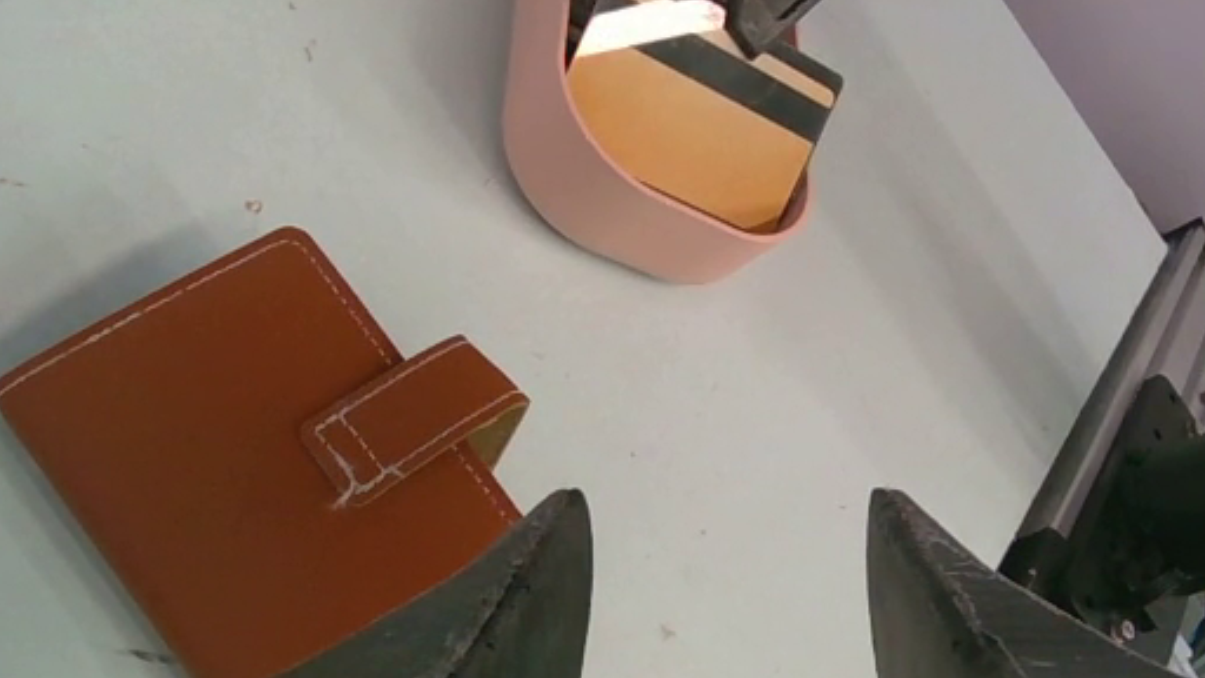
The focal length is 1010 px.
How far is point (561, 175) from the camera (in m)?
0.302
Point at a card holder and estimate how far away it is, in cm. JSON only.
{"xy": [264, 455], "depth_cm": 20.9}
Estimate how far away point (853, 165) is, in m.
0.456
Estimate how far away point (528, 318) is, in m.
0.305
